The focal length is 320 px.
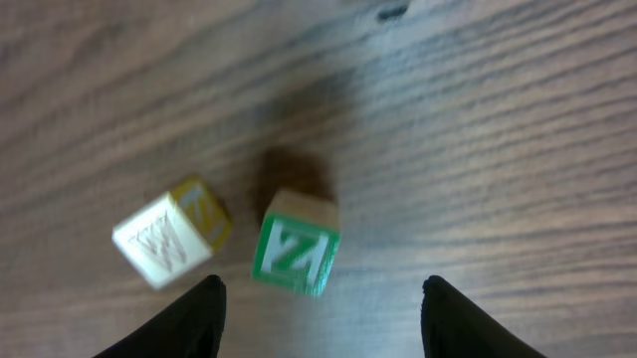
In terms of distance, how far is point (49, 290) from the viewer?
0.555 feet

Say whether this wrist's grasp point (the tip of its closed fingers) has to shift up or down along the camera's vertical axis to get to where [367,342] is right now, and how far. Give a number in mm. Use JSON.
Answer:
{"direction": "down", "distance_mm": 52}

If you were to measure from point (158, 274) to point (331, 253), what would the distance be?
0.233 ft

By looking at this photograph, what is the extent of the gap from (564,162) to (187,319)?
161 millimetres

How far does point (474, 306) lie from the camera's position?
7.4 cm

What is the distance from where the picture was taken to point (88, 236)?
0.527 ft

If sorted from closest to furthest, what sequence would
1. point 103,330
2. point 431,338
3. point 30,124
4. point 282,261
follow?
point 431,338 < point 282,261 < point 30,124 < point 103,330

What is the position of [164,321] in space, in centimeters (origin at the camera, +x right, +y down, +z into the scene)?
(-3.2, 3.0, 6.7)

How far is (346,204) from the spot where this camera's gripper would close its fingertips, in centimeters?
6.2

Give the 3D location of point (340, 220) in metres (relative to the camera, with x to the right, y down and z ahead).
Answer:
(0.010, 0.019, 0.154)

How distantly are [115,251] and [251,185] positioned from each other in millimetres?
79

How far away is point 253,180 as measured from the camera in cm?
15.0

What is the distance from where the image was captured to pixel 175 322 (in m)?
0.067

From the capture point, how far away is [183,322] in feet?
0.226

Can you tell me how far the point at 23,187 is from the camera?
0.155 meters

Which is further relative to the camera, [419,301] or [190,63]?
[419,301]

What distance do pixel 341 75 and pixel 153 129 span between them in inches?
3.47

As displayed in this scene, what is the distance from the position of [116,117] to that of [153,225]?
5.7 centimetres

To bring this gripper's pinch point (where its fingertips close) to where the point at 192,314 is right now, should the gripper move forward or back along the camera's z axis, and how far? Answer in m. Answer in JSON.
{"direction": "back", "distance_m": 0.022}

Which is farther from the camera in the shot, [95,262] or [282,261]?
[95,262]

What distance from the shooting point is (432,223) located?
0.152 m

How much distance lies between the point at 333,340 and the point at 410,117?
120mm

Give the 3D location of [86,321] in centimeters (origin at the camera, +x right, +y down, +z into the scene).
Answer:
(-12.6, 7.7, 17.3)

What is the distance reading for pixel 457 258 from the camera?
15.6cm

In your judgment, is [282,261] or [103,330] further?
[103,330]

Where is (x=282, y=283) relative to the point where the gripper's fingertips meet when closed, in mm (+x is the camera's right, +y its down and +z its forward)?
(-14, 8, 34)

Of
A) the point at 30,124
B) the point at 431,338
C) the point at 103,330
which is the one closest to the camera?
the point at 431,338
